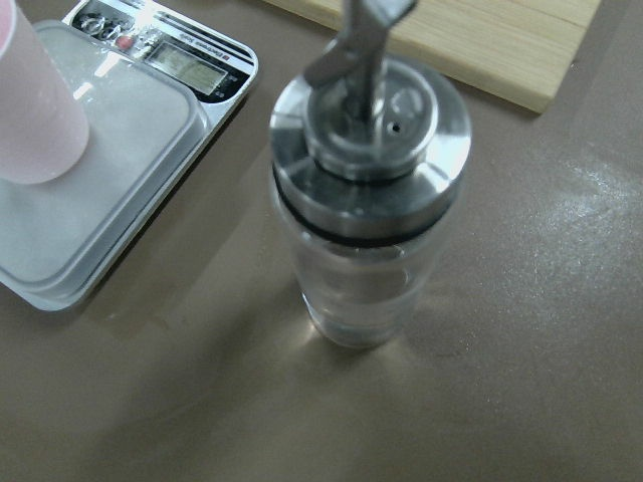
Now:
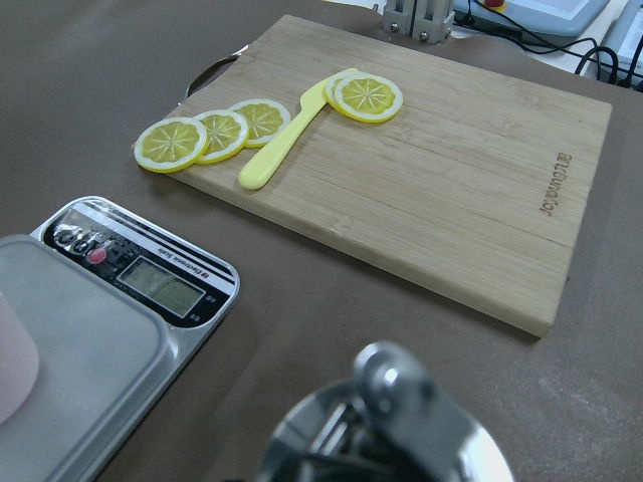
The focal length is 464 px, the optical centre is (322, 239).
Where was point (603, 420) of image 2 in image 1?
[586, 182]
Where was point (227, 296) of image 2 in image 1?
[247, 76]
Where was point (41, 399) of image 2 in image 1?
[95, 155]
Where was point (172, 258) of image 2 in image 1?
[194, 43]
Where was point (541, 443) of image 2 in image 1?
[527, 199]
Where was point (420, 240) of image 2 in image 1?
[434, 22]
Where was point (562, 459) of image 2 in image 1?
[543, 211]
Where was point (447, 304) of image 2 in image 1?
[456, 86]
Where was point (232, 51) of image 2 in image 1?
out of view
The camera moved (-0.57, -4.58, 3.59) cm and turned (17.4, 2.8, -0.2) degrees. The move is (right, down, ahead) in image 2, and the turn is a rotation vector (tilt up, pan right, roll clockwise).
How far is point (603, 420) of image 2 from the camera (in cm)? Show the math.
In image 1: (586, 182)
Lens distortion: small
With the camera's turn undone = (586, 182) rotated by (-17.4, -2.8, 0.2) degrees = (559, 325)
Disparity in y = 325 - 420 = -95 px
Pixels from centre = 325 - 239 = 86 px
Depth = (focal length * move down - pixels from centre * move ahead) / disparity = (464 * (-4.58) - 86 * 3.59) / (-95) = (-2125.12 - 308.74) / (-95) = -2433.86 / (-95) = 25.6 cm
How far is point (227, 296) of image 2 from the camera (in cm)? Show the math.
In image 1: (247, 76)
Lens distortion: small
With the camera's turn undone = (247, 76) rotated by (-17.4, -2.8, 0.2) degrees = (229, 222)
Disparity in y = 222 - 296 = -74 px
Pixels from centre = 222 - 239 = -17 px
Depth = (focal length * move down - pixels from centre * move ahead) / disparity = (464 * (-4.58) - (-17) * 3.59) / (-74) = (-2125.12 - (-61.03)) / (-74) = -2064.09 / (-74) = 27.9 cm
